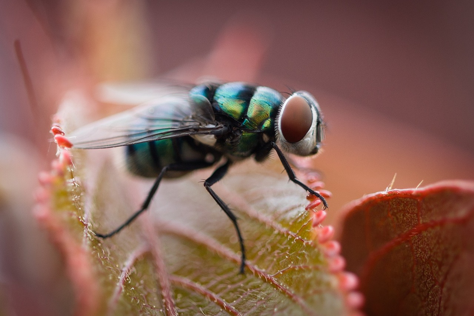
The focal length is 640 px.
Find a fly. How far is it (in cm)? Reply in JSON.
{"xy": [209, 135], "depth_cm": 2.9}
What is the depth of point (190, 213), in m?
0.030
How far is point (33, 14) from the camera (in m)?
0.034
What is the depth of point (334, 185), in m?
0.036
